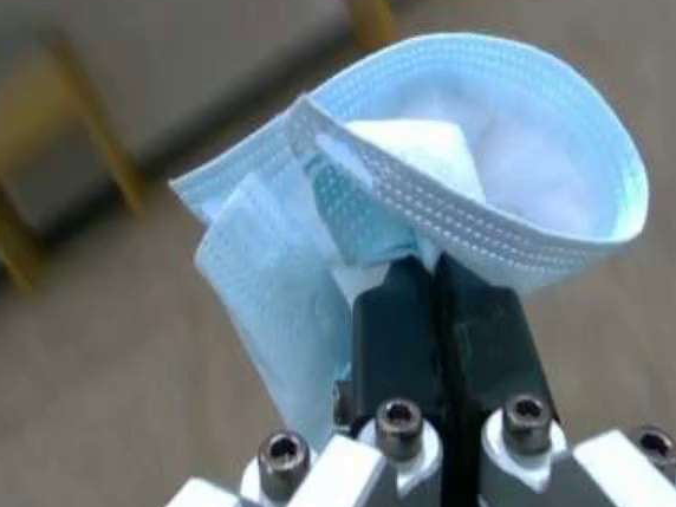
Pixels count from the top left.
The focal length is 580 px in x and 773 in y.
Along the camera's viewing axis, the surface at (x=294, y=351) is 12.4 cm out.
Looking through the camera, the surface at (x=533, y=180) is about 12.1 cm away.
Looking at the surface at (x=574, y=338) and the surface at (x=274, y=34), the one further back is the surface at (x=274, y=34).
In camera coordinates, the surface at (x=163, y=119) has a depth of 180.9 cm.
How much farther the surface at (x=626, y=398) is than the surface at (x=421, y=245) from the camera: 39.6 cm.
